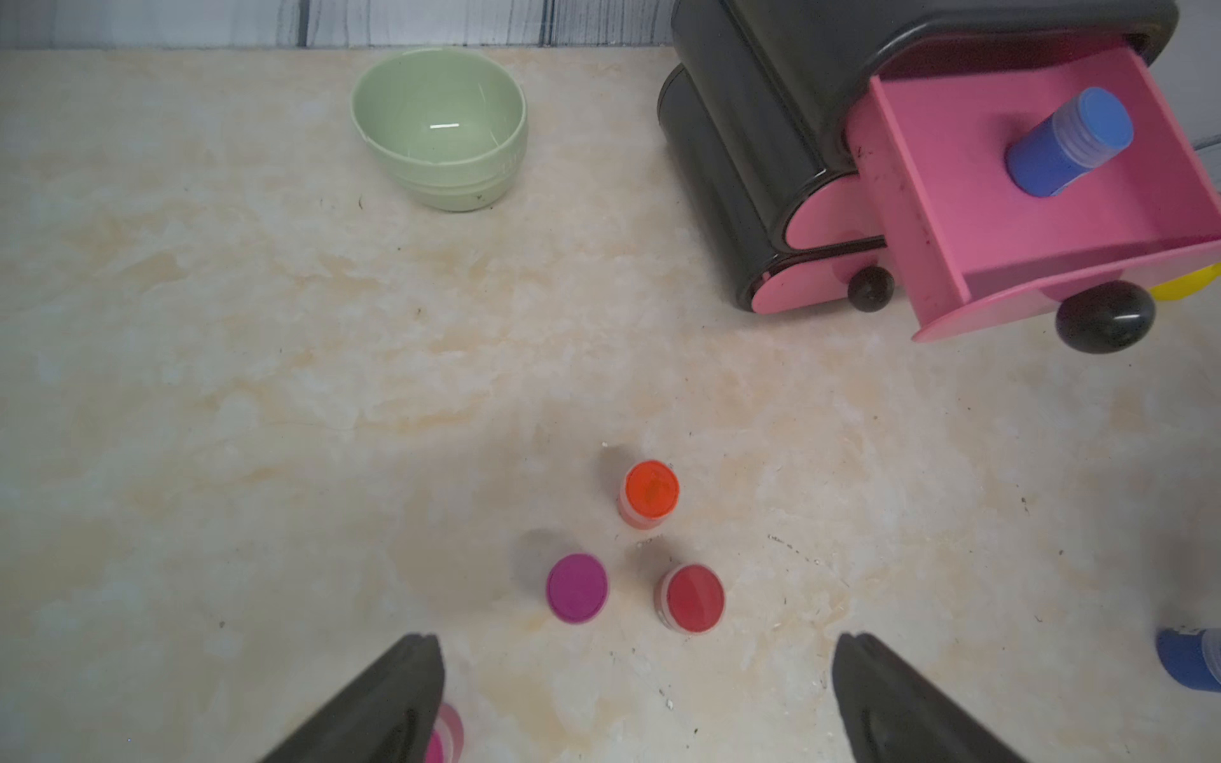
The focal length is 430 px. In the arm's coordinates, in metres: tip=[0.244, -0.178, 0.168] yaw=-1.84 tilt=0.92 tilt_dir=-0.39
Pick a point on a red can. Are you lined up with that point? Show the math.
Red can: pixel (689, 597)
Going straight down, the gripper lands at: (580, 626)
Gap right in the image ≈ 0.052 m
Gap up in the image ≈ 0.013 m
Image right, in the arm's axes = (cos(yaw), sin(yaw)) = (cos(-1.84), sin(-1.84)) = (-0.266, -0.964)
Image up, in the arm's axes = (-sin(yaw), cos(yaw)) = (0.964, -0.266)
Move = gap right · image right + gap up · image up = 0.052 · (-0.266, -0.964) + 0.013 · (0.964, -0.266) = (-0.001, -0.054) m
Goal = tip + move = (0.244, -0.178) + (-0.001, -0.054) = (0.243, -0.232) m
Distance to move = √((-0.001)² + (-0.054)²) = 0.054 m
Lined up (within 0.02 m)? 0.054 ≥ 0.02, so no
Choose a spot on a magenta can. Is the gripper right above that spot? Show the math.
Magenta can: pixel (575, 587)
Going straight down, the gripper lands at: (580, 626)
Gap right in the image ≈ -0.005 m
Gap up in the image ≈ 0.017 m
Image right, in the arm's axes = (cos(yaw), sin(yaw)) = (cos(-1.84), sin(-1.84)) = (-0.266, -0.964)
Image up, in the arm's axes = (-sin(yaw), cos(yaw)) = (0.964, -0.266)
Move = gap right · image right + gap up · image up = -0.005 · (-0.266, -0.964) + 0.017 · (0.964, -0.266) = (0.018, 0.000) m
Goal = tip + move = (0.244, -0.178) + (0.018, 0.000) = (0.262, -0.178) m
Distance to move = √(0.018² + 0.000²) = 0.018 m
Lined up (within 0.02 m)? 0.018 < 0.02, so yes
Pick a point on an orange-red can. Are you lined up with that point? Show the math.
Orange-red can: pixel (651, 493)
Going straight down, the gripper lands at: (580, 626)
Gap right in the image ≈ 0.035 m
Gap up in the image ≈ 0.061 m
Image right, in the arm's axes = (cos(yaw), sin(yaw)) = (cos(-1.84), sin(-1.84)) = (-0.266, -0.964)
Image up, in the arm's axes = (-sin(yaw), cos(yaw)) = (0.964, -0.266)
Move = gap right · image right + gap up · image up = 0.035 · (-0.266, -0.964) + 0.061 · (0.964, -0.266) = (0.049, -0.050) m
Goal = tip + move = (0.244, -0.178) + (0.049, -0.050) = (0.293, -0.228) m
Distance to move = √(0.049² + (-0.050)²) = 0.070 m
Lined up (within 0.02 m)? 0.070 ≥ 0.02, so no
